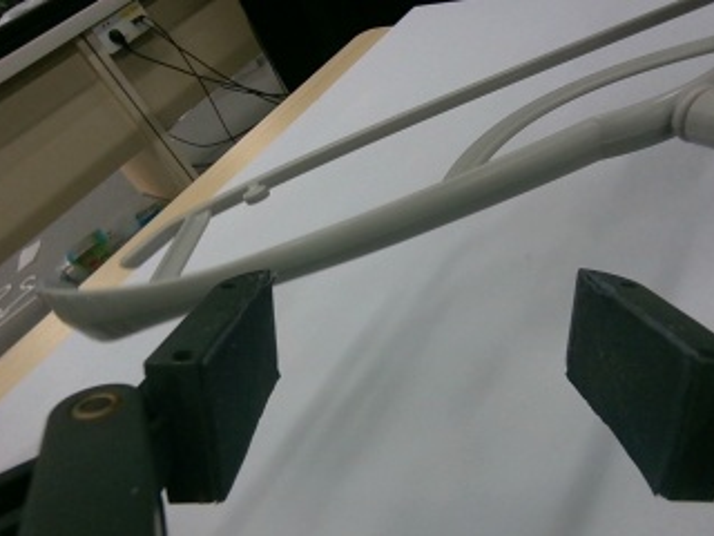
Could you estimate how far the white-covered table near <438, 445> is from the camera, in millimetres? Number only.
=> 217
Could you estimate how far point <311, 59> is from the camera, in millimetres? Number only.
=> 1463
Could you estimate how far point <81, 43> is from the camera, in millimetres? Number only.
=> 1376
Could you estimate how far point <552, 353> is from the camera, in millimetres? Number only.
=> 224
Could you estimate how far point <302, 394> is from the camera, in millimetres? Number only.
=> 266
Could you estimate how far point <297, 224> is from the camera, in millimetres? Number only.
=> 374
